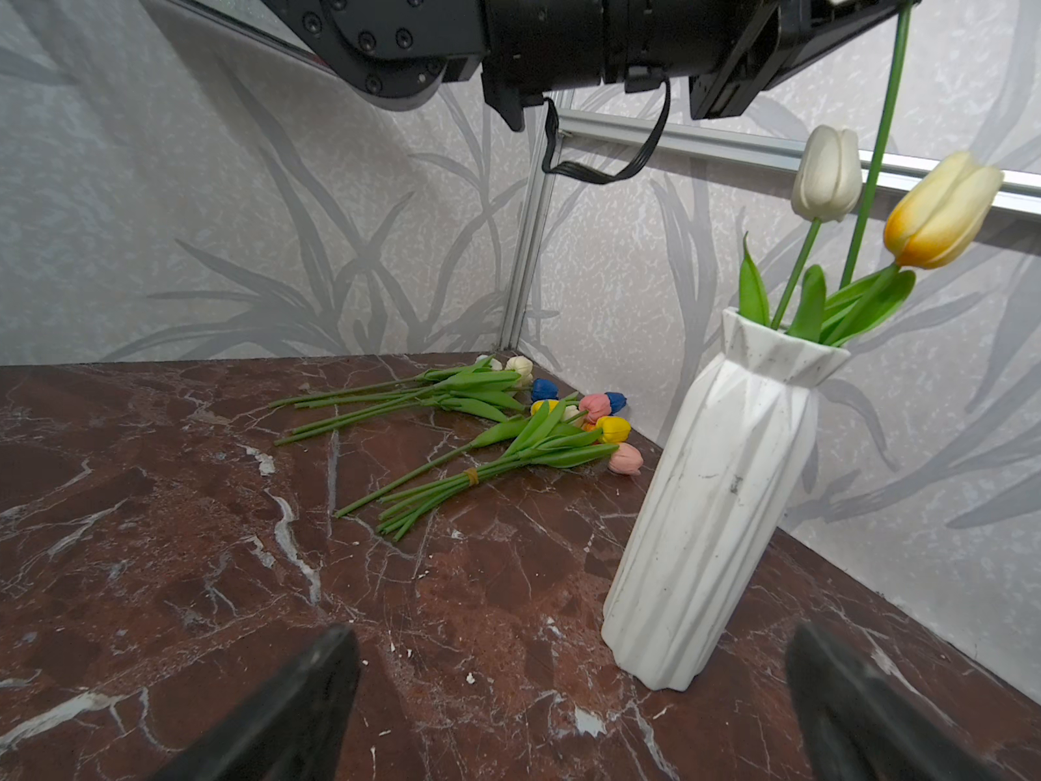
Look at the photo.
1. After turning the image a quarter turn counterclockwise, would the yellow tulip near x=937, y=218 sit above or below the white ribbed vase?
above
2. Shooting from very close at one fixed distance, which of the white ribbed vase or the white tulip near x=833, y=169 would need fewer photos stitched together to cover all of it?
the white tulip
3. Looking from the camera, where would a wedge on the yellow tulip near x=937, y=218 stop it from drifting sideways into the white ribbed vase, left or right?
left
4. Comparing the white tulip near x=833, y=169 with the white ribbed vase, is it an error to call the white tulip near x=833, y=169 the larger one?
yes
